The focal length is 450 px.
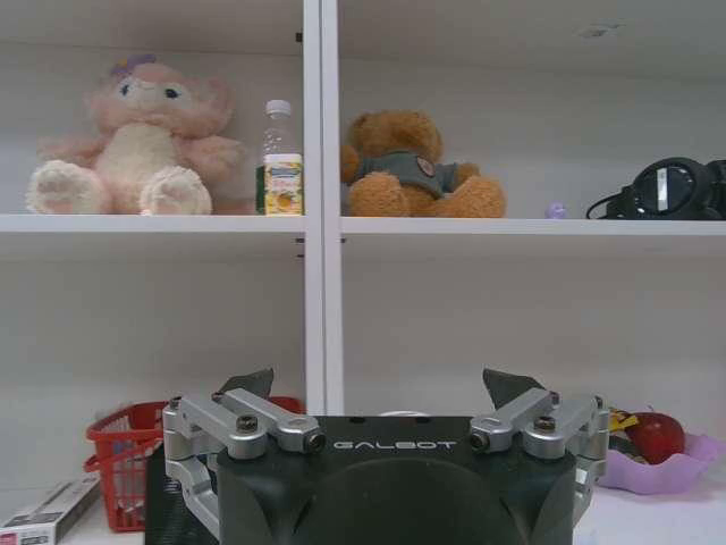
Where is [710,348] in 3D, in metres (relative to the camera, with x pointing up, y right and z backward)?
(-0.130, 0.633, -0.789)

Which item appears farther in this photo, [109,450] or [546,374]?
[546,374]

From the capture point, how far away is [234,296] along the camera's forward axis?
2.261ft

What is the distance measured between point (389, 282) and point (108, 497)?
18.50 inches

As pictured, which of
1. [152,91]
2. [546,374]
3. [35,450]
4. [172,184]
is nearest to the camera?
[172,184]

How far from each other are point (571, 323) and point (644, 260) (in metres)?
0.184

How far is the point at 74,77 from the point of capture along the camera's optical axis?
688 mm

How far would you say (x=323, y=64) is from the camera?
0.495 meters

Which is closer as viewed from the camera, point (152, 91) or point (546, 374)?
point (152, 91)

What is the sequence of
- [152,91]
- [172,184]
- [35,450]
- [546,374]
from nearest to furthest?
[172,184], [152,91], [35,450], [546,374]

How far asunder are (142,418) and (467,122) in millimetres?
699

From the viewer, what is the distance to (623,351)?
76.7 centimetres

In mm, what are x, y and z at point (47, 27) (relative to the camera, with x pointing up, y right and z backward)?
(364, -456, -647)

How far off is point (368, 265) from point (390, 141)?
19.8 cm

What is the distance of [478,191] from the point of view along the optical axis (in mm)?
544

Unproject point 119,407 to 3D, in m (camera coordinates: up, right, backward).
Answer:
(-0.195, -0.352, -0.653)

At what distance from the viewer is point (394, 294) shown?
0.726 m

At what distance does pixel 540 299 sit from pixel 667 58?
1.545 feet

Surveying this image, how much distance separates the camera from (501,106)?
777 mm

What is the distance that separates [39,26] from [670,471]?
1.058m

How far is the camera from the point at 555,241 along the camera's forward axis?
0.567m

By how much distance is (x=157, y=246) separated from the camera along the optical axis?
543 millimetres

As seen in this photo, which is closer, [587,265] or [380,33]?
[380,33]
